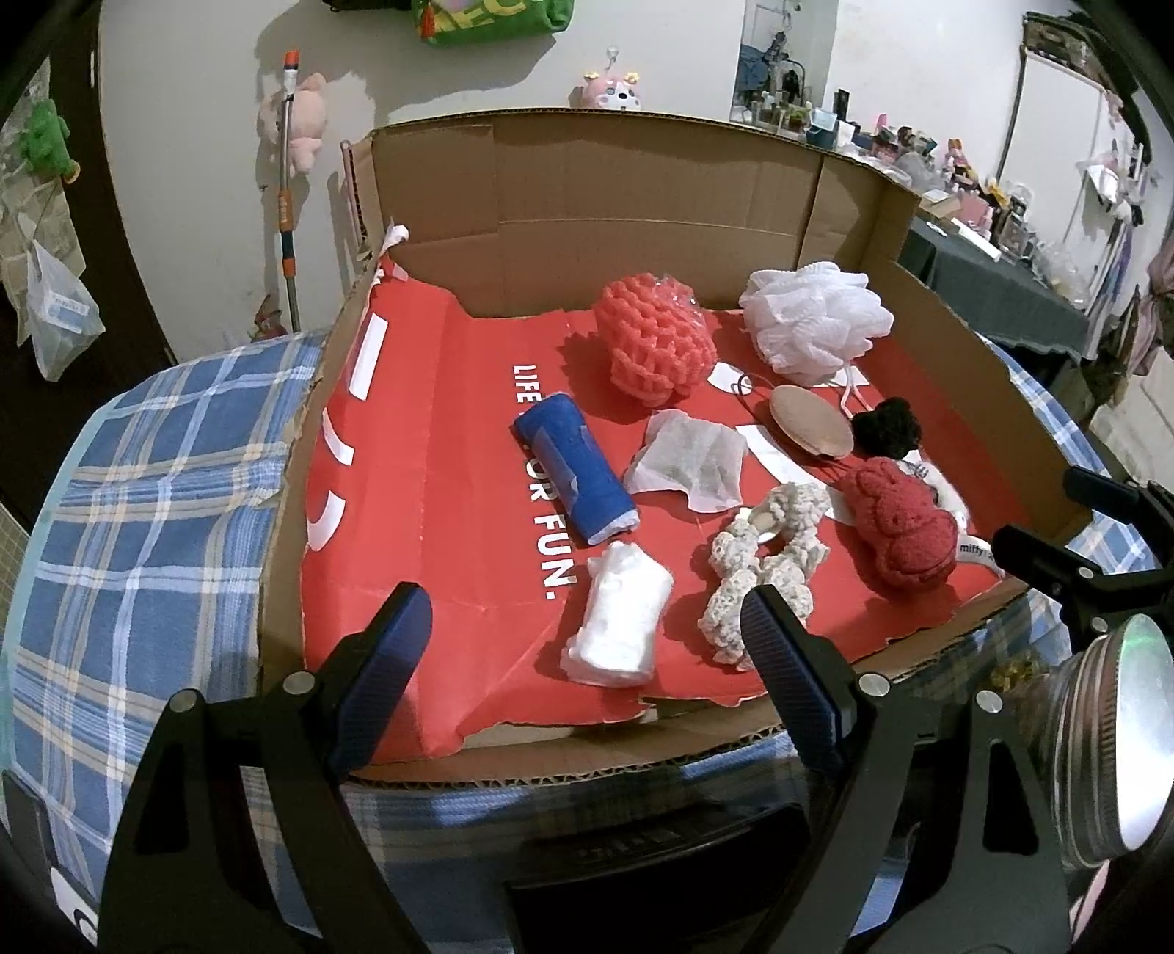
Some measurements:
relative to the blue roll at pixel (593,494), is the cardboard box at pixel (523,210) down or up in the photo
Answer: Up
Is the blue roll at pixel (593,494) less than 1.3 cm wide? (Y/N)
Answer: N
